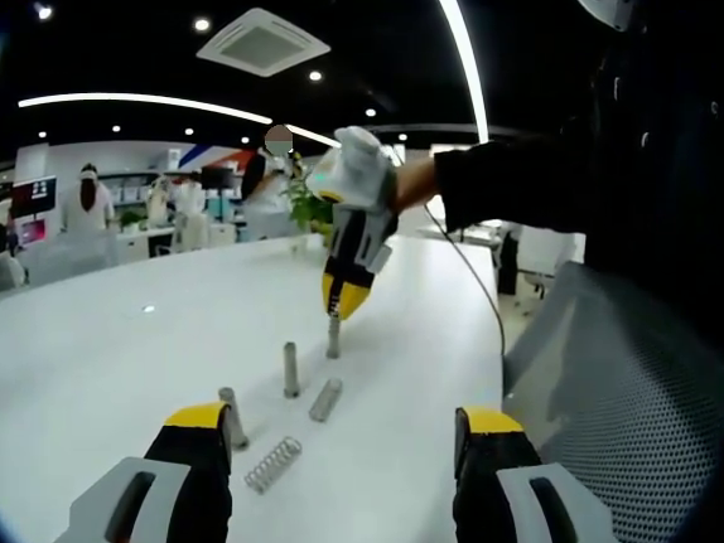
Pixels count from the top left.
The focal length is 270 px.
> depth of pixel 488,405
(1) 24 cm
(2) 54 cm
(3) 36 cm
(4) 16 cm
1
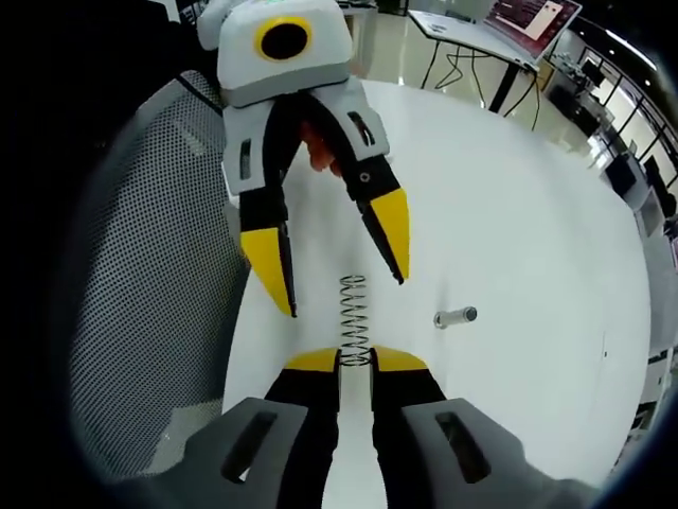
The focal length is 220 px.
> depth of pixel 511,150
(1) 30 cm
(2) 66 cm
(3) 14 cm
1
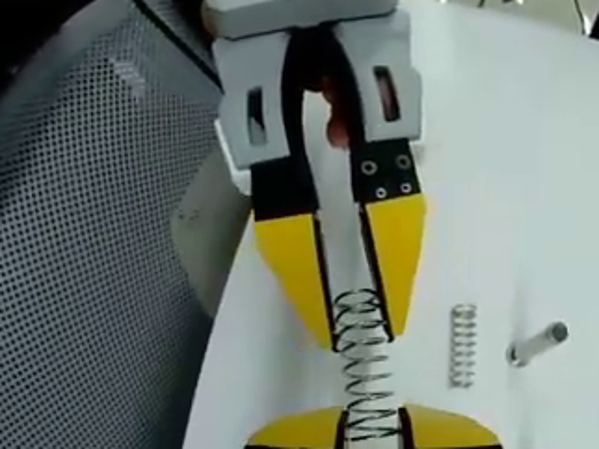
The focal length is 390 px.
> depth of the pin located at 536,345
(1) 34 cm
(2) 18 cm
2
